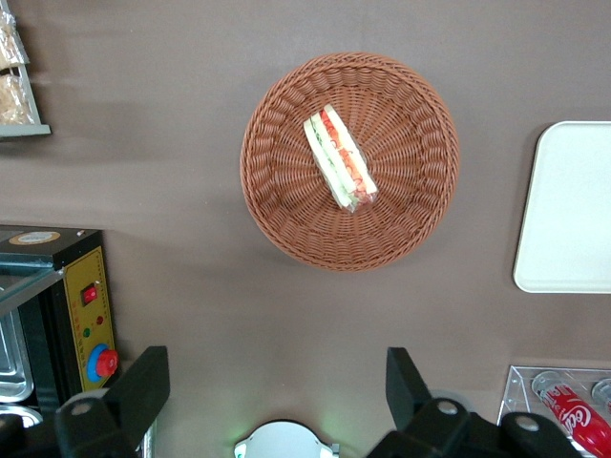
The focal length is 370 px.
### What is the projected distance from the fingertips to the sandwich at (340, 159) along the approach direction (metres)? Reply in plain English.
Along the tool axis, the sandwich at (340, 159) sits beyond the tool tip by 0.309 metres.

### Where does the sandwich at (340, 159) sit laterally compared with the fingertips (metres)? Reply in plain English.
Lining my fingers up with the sandwich at (340, 159) takes a sideways move of 0.053 metres right.

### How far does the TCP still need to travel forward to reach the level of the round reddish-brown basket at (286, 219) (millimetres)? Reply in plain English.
The approach-axis offset between the TCP and the round reddish-brown basket at (286, 219) is 399 millimetres.

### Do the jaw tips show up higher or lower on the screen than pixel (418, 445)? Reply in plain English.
The jaw tips are higher in the picture.

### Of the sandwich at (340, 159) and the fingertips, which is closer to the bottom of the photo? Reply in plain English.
The fingertips are nearer the bottom of the photo than the sandwich at (340, 159).

